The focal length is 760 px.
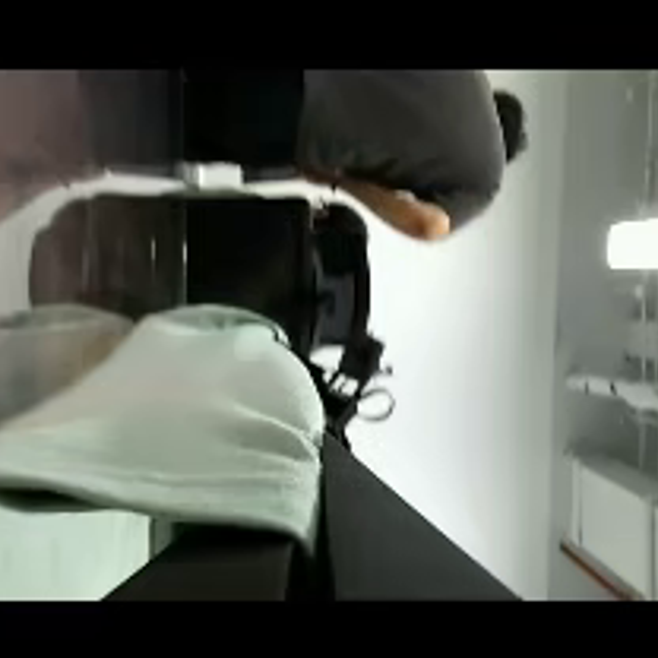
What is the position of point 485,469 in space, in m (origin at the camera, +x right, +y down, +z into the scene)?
(0.864, 0.778, 4.194)

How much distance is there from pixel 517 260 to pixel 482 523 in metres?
1.459

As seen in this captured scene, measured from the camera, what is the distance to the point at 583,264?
13.996 ft

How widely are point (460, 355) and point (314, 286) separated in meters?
2.572

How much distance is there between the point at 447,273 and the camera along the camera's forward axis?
406.5cm

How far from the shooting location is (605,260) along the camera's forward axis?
14.085 ft

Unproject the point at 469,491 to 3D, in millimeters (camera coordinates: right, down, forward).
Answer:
(773, 896, 4170)

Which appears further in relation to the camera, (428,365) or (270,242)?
(428,365)

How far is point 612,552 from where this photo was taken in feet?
12.876

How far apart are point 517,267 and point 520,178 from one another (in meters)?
0.476

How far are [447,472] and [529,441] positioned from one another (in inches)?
20.64

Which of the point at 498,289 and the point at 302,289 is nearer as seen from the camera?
the point at 302,289

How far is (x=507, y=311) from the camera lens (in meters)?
4.175

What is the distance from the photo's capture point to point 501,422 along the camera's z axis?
4209 mm

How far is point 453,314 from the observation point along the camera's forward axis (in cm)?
408.8

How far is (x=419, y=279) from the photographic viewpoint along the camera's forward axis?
402.3cm

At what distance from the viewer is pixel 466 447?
4153mm

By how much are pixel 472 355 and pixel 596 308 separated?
31.00 inches

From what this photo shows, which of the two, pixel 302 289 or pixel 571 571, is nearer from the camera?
pixel 302 289

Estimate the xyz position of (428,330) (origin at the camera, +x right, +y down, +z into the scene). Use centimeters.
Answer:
(52.9, 0.9, 405.3)

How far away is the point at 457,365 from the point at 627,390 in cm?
86.8
